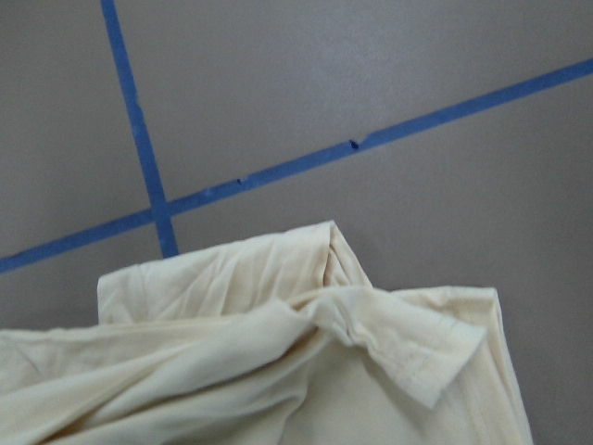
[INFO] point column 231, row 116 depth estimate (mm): 280
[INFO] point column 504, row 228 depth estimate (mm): 243
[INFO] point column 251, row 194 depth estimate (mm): 262
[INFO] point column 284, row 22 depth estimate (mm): 299
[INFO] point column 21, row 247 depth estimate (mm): 265
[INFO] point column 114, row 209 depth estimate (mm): 267
